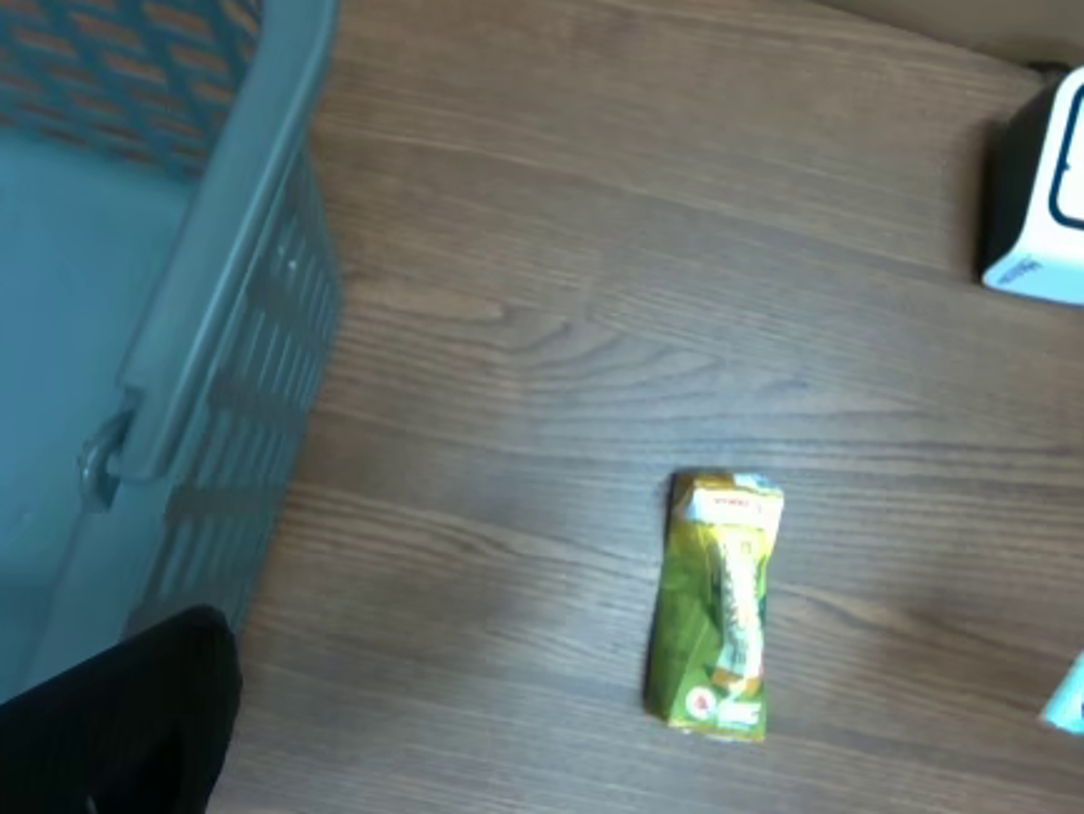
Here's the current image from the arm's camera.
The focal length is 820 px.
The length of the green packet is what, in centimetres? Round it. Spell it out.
Thirteen centimetres.
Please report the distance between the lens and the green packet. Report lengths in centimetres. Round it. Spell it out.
Forty-one centimetres.
